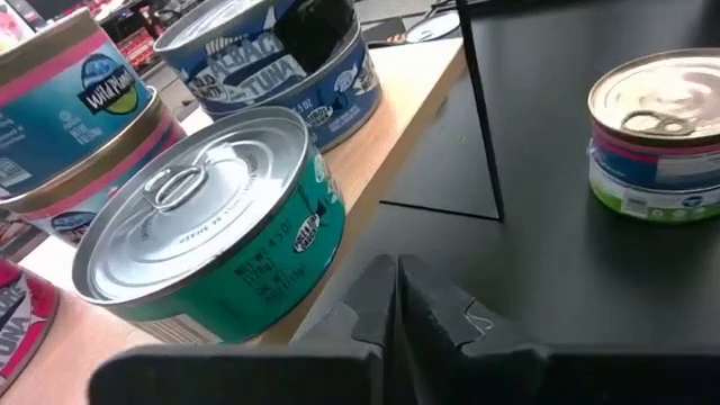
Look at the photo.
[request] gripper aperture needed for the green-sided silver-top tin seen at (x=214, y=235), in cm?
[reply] approx. 7.1 cm
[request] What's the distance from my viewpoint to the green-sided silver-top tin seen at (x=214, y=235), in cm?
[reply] approx. 9.9 cm
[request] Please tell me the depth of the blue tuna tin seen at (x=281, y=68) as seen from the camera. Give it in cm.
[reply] approx. 13.8 cm
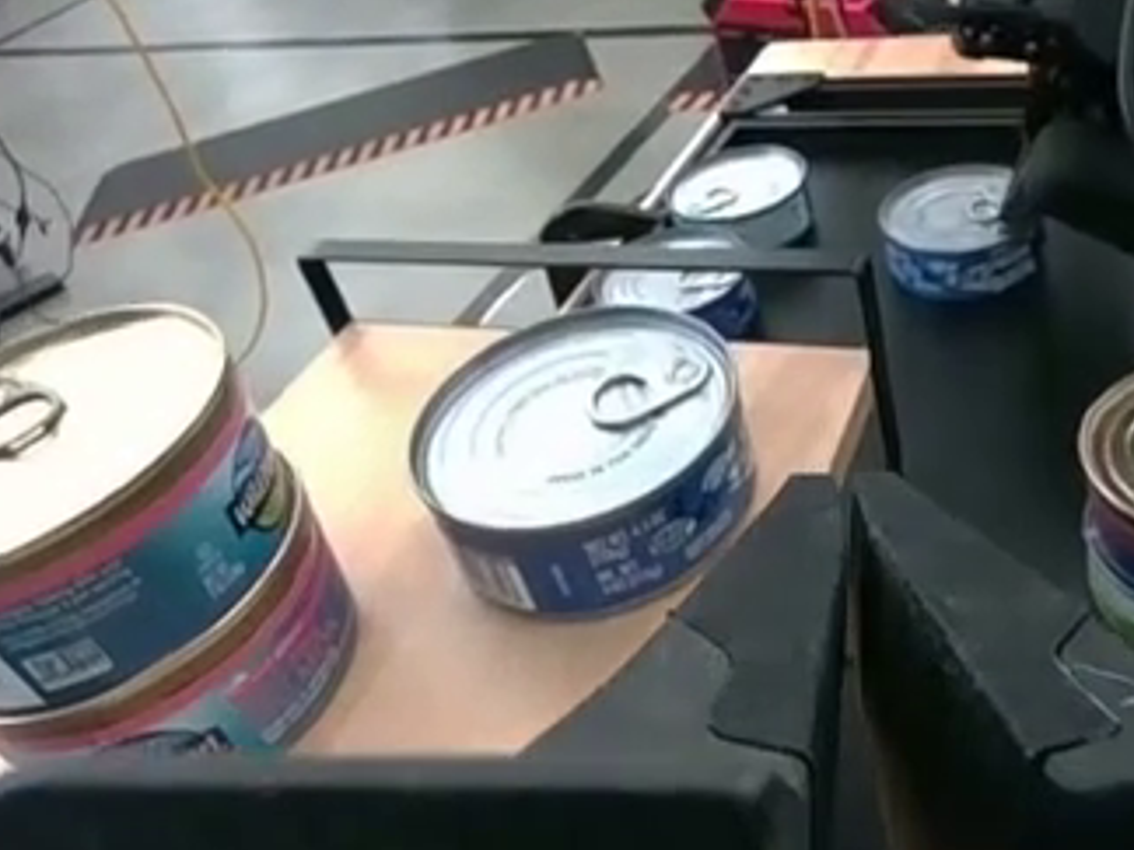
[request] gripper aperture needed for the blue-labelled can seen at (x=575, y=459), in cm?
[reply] approx. 7.8 cm
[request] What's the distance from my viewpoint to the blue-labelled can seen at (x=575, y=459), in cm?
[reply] approx. 27.4 cm
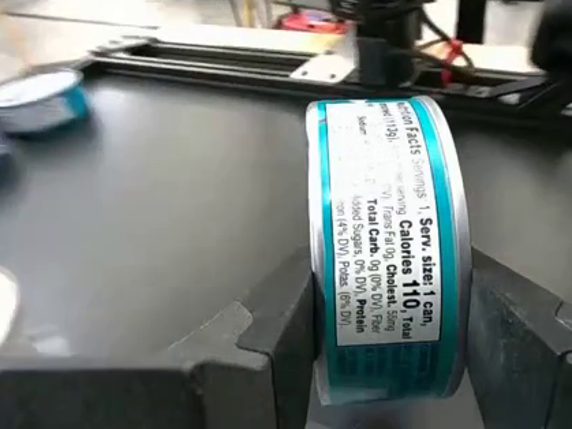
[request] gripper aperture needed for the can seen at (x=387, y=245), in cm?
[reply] approx. 3.2 cm
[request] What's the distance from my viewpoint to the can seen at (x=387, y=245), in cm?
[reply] approx. 8.9 cm
